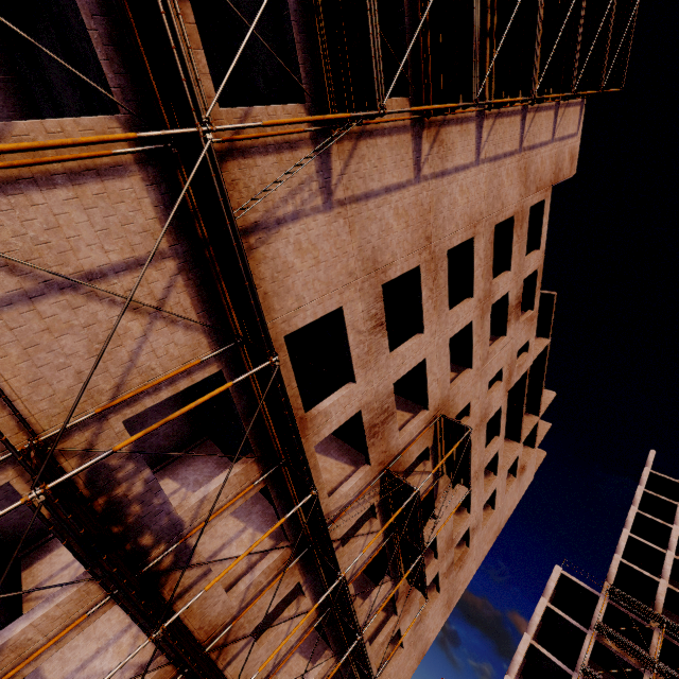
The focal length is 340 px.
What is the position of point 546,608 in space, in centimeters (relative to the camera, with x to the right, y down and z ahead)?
(2066, 2679, 3381)

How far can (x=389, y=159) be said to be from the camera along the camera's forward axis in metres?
10.1

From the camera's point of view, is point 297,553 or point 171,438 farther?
point 171,438

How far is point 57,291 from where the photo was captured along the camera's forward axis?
222 inches

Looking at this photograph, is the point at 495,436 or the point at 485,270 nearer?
the point at 485,270

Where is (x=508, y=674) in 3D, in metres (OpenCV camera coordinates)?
(14.74, 29.16, 29.58)

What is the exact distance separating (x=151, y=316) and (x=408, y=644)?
25504 mm

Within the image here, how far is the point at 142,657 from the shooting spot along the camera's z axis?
31.0 feet

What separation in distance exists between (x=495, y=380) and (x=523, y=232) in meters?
9.46

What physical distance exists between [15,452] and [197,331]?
3.60m

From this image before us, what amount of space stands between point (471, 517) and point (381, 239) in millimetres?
21679

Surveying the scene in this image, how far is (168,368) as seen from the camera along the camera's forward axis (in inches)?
281

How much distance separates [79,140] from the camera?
4.07 m

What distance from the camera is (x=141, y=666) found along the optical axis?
9266 millimetres

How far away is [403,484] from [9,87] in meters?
21.1

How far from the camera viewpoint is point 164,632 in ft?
21.6

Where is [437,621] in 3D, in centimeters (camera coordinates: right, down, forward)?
(693, 1989, 2397)

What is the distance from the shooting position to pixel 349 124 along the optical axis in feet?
27.9

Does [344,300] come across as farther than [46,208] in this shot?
Yes

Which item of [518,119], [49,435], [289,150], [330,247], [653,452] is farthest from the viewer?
[653,452]

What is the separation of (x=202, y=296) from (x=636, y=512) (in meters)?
59.8

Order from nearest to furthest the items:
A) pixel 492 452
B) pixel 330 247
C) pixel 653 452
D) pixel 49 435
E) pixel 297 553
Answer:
pixel 49 435
pixel 330 247
pixel 297 553
pixel 492 452
pixel 653 452

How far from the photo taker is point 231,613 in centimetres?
1011
